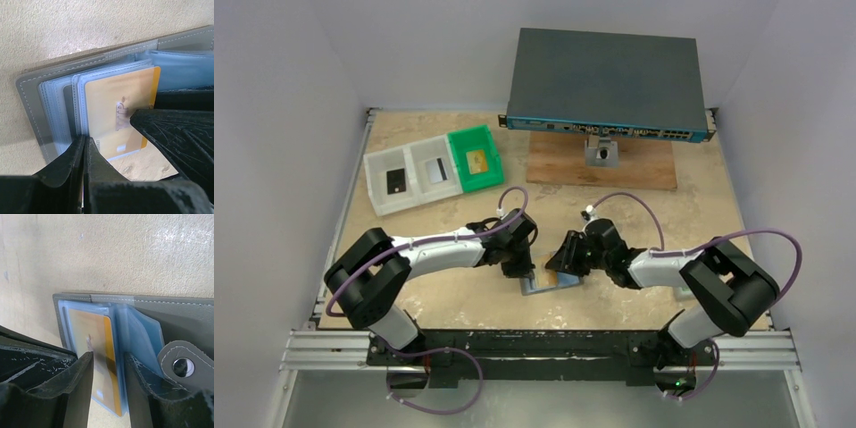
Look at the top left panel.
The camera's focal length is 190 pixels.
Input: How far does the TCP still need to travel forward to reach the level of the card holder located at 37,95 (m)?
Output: 0.010 m.
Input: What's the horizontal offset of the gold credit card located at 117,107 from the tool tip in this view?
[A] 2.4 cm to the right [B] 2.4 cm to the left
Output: A
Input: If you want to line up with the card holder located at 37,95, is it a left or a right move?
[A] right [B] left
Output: B
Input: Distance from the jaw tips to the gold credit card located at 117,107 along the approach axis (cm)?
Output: 1.2 cm.
